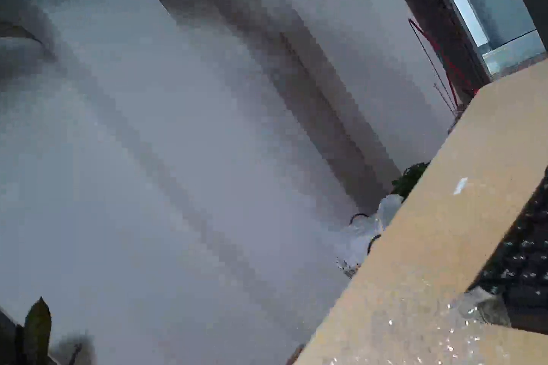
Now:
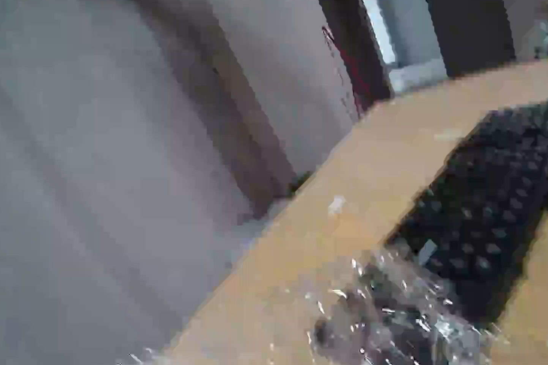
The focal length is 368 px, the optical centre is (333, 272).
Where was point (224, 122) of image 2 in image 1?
[323, 125]
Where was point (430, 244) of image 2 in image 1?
out of view
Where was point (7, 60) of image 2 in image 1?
[120, 86]
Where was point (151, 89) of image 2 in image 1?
[254, 102]
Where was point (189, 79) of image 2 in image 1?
[287, 88]
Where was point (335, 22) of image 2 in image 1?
[421, 12]
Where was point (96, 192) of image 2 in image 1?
[216, 200]
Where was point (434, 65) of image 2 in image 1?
[529, 40]
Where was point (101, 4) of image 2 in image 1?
[197, 26]
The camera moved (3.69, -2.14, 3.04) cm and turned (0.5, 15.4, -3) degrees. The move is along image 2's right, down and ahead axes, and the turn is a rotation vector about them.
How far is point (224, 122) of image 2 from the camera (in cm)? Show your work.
In image 1: (323, 125)
Lens distortion: small
Without the rotation = (323, 125) rotated by (-0.5, -15.4, 3) degrees = (229, 120)
Disparity in x = 229 − 224 = 5 px, too small to triangulate
Depth ≈ 229.3 cm
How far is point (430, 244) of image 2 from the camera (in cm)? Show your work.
In image 1: out of view, so can't triangulate
Depth ≈ 32.0 cm
